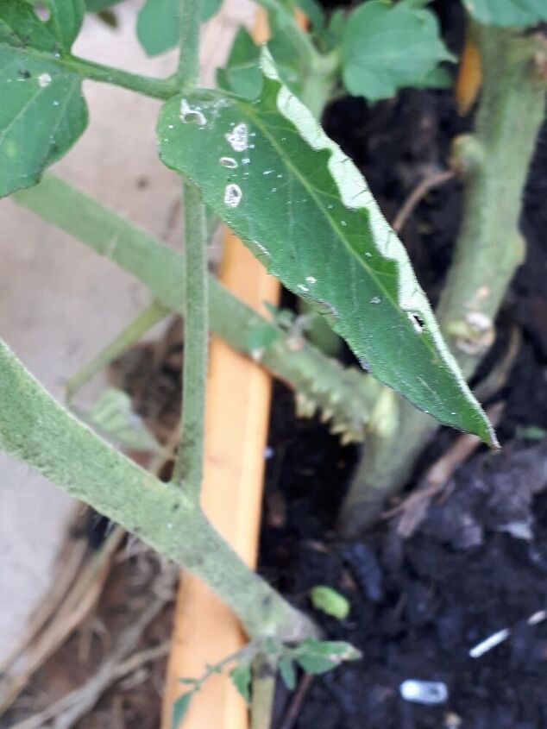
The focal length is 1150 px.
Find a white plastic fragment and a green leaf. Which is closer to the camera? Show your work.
White plastic fragment: at (503, 636), depth ≈ 36.0 cm
Green leaf: at (317, 234), depth ≈ 22.5 cm
Depths: 22.5 < 36.0
Answer: green leaf
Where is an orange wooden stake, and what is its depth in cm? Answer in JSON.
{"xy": [223, 495], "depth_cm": 34.9}
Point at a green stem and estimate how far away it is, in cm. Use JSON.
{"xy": [223, 304], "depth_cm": 36.0}
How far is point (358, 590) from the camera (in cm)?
37.0
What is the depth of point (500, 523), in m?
0.368
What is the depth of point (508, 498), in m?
0.367
